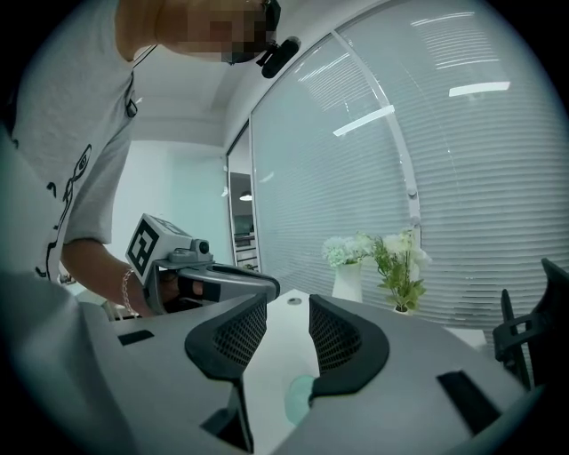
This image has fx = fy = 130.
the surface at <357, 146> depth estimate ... 0.48 metres.
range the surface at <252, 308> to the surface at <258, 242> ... 1.10 metres.
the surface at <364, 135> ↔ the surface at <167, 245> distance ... 0.69 metres.
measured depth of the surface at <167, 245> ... 0.12 metres.
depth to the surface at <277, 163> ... 0.89 metres.
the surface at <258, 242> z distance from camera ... 1.16 metres.
